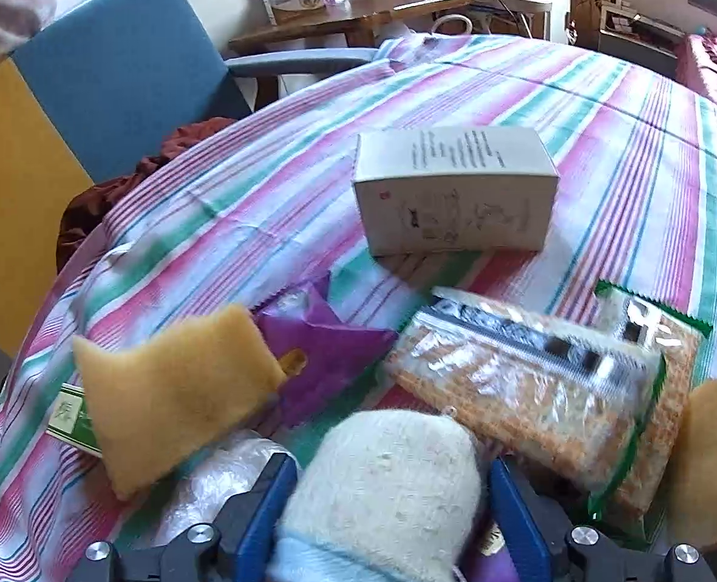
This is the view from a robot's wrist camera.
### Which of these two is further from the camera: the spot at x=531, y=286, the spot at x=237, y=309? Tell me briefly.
Farther: the spot at x=531, y=286

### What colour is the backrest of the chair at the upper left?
Blue and yellow

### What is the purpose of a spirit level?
A spirit level is used to check whether a surface is exactly horizontal or vertical.

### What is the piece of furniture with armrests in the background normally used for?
It is normally used for sitting.

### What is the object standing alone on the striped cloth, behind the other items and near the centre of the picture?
It is a small white box with printing on it.

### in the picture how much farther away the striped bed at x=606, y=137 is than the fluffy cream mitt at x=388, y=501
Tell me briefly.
By about 16.8 centimeters.

